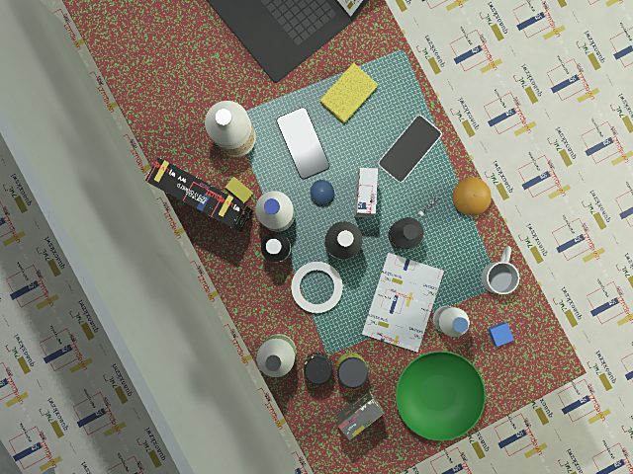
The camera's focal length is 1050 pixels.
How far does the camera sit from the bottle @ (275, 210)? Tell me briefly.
The camera sees the bottle @ (275, 210) at a depth of 2.0 meters.
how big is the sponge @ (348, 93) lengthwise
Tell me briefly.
Tip to tip, the sponge @ (348, 93) measures about 0.1 meters.
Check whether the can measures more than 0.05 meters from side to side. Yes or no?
yes
